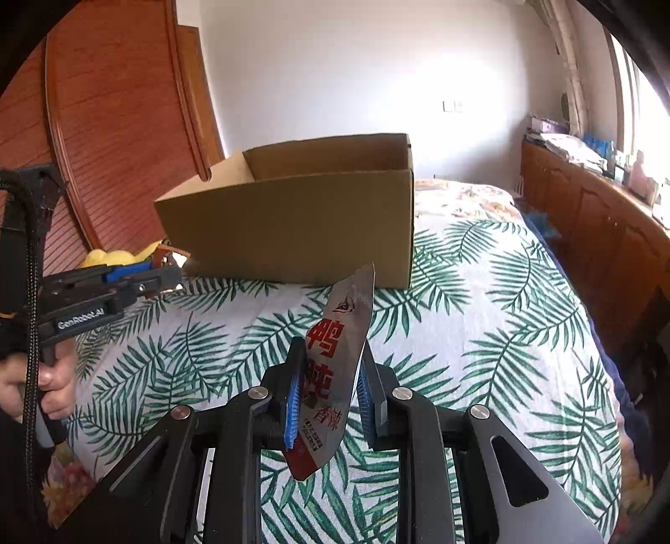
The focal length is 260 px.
Input: Estimate depth: the bed at <482, 335>. Reply in plain English.
Output: I'd estimate 7.6 in.
Input: Estimate depth: the silver packet at <335, 364>. Reply in plain English.
Output: I'd estimate 3.7 in.
Input: Estimate depth: the surface at <295, 375>. Reply in plain English.
Output: I'd estimate 3.4 in.
Input: Estimate depth: the surface at <361, 196>. Reply in plain English.
Output: I'd estimate 7.8 in.
Input: Estimate depth: the surface at <287, 413>. Reply in plain English.
Output: I'd estimate 2.8 in.
Input: Estimate depth: the surface at <466, 438>. Reply in plain English.
Output: I'd estimate 2.2 in.
Input: Which is nearer in depth, the surface at <295, 94> or the surface at <329, 350>? Reply in plain English.
Output: Pretty sure it's the surface at <329, 350>.
